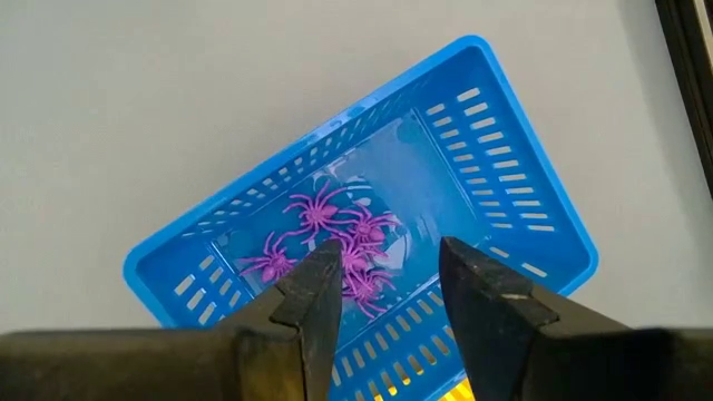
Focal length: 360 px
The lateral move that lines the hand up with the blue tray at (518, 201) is 6.7 centimetres to the right.
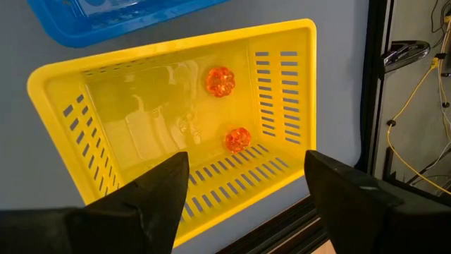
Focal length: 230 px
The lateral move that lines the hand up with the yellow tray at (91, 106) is 9.3 centimetres to the left.
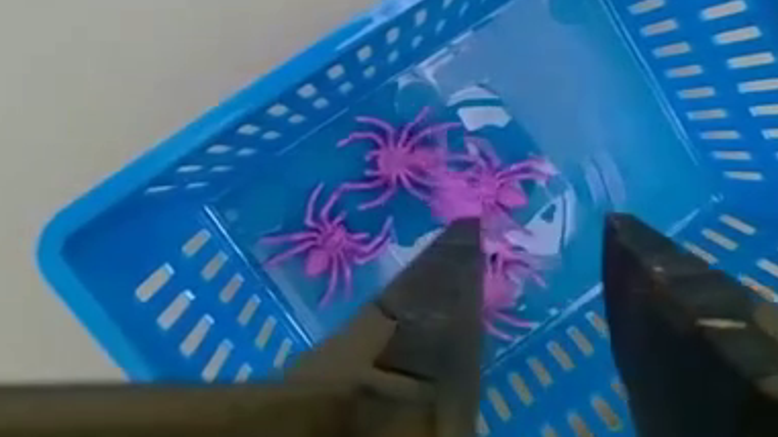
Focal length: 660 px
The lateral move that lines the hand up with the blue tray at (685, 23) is 4.3 centimetres to the right.
